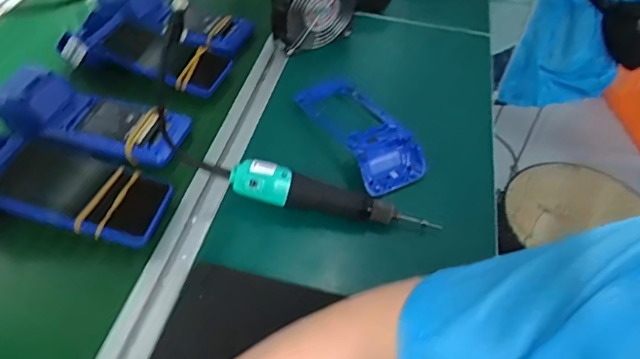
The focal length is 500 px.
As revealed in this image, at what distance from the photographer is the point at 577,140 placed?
5.245 feet

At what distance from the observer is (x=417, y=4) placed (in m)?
0.808

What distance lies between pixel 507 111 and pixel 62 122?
1190 millimetres

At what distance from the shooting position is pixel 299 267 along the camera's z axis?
0.539 m

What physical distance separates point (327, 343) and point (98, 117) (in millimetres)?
421

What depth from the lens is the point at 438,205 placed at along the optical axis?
70.3cm

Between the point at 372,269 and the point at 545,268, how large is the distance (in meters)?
0.285

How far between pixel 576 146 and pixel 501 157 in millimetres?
258

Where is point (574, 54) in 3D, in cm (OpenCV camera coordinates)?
(56.6, -27.9, 112.3)

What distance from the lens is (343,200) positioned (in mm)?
534

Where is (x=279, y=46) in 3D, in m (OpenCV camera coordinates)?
(-0.059, -0.193, 0.734)

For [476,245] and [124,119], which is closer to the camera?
[124,119]

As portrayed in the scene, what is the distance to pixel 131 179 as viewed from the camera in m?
0.531

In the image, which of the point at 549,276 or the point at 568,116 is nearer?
the point at 549,276

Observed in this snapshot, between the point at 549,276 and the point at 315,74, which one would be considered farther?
the point at 315,74

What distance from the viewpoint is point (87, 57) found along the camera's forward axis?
2.159ft

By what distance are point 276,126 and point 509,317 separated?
0.419 meters

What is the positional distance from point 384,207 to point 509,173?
122.1cm

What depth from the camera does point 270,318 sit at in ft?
1.496

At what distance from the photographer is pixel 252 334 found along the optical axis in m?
0.453

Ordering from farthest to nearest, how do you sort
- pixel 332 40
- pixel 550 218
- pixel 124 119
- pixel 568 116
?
pixel 568 116, pixel 550 218, pixel 332 40, pixel 124 119

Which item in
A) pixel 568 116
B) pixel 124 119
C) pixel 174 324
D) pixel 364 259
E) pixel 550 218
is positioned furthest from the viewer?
pixel 568 116

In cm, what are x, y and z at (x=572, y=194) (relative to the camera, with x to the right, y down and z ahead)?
(45.2, 2.8, 90.5)
